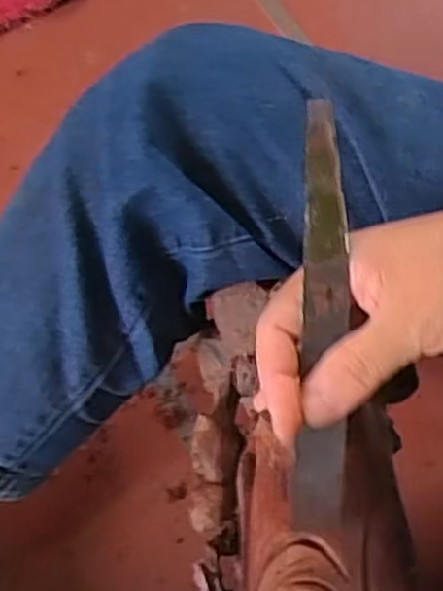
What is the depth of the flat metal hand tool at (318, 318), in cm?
29.3
